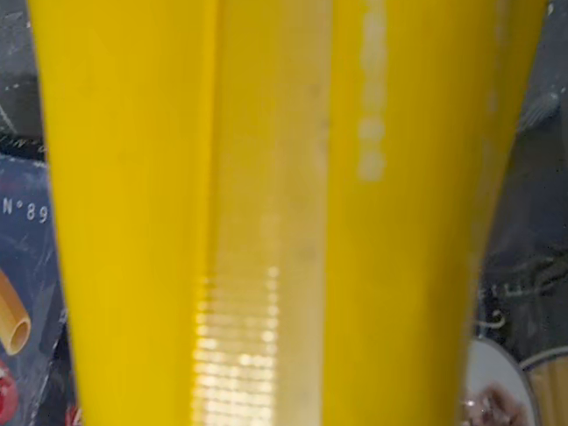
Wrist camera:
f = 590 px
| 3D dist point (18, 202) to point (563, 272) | 22 centimetres. |
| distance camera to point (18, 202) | 26 centimetres. |
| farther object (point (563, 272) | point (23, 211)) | Point (23, 211). |
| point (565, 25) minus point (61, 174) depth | 18 centimetres. |
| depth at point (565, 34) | 24 centimetres. |
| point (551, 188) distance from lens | 21 centimetres. |
